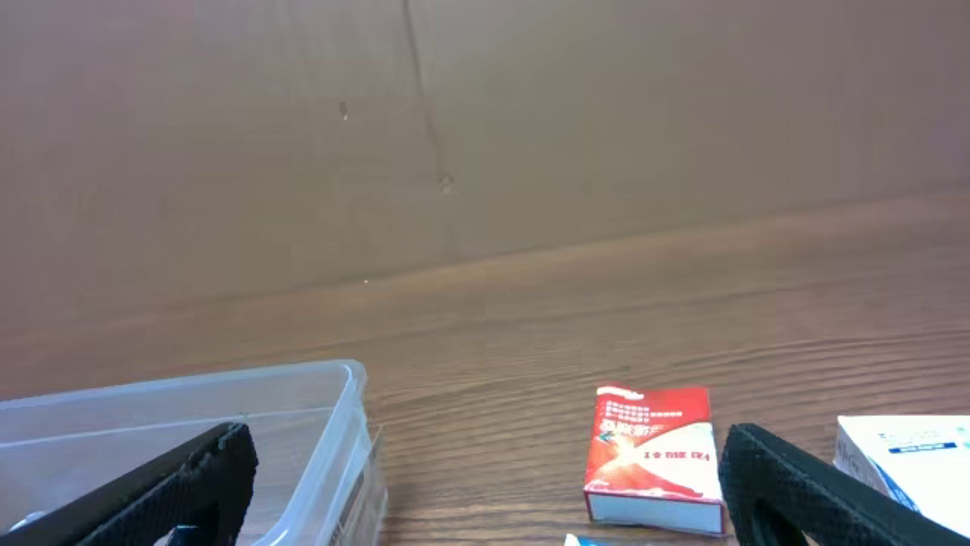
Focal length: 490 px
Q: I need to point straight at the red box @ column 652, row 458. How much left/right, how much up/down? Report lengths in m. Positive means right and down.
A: [+0.097, +0.141]
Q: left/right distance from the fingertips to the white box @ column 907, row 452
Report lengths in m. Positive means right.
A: +0.201
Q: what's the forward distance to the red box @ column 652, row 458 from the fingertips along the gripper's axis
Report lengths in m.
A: 0.138
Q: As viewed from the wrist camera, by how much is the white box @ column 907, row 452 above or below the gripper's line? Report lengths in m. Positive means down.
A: +0.102
